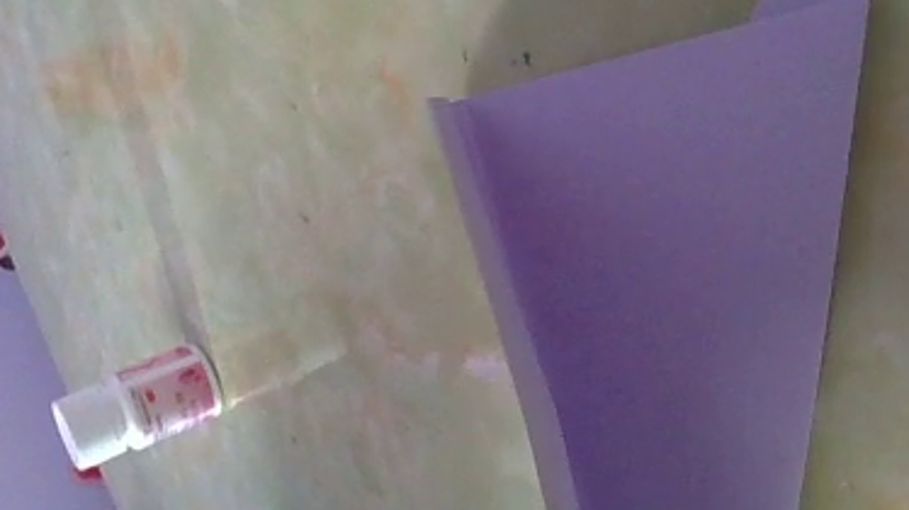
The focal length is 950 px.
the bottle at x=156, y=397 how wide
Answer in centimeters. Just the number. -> 2.8
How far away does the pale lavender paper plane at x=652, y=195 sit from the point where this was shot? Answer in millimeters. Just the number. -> 124
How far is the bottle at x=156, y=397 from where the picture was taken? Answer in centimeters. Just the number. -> 33.1
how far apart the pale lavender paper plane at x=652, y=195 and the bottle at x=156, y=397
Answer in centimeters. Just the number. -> 26.4
